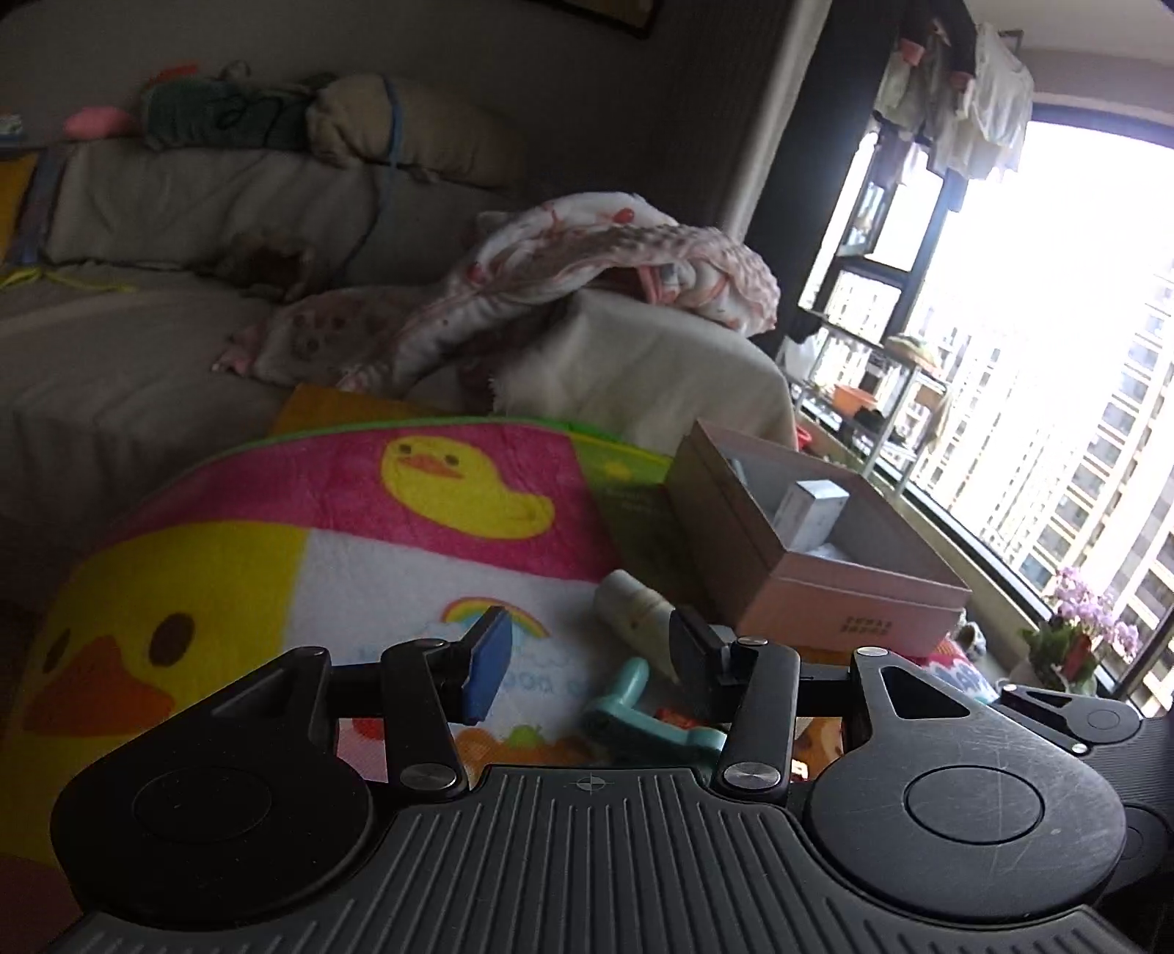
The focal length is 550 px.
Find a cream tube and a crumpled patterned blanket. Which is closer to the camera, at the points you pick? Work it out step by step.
Cream tube: at (632, 610), depth ≈ 27.5 cm
Crumpled patterned blanket: at (588, 257), depth ≈ 49.7 cm
Depths: 27.5 < 49.7
Closer to the camera: cream tube
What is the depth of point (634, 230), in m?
0.53
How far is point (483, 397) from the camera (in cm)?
50.7
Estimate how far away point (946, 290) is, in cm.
219.9
